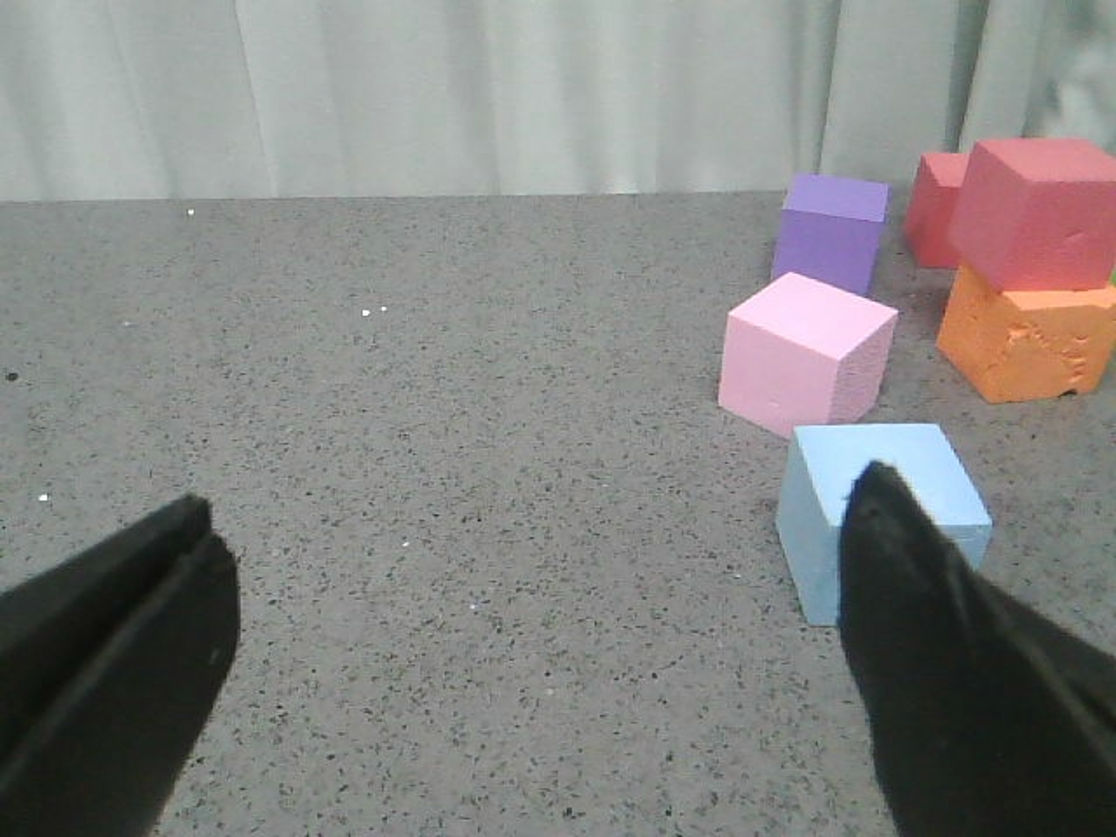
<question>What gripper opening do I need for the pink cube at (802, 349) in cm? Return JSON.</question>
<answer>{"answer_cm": 8.4}</answer>
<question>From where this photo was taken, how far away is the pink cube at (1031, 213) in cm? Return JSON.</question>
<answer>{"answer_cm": 42.1}</answer>
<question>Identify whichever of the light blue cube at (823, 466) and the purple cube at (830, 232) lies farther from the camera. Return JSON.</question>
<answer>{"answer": "purple cube"}</answer>
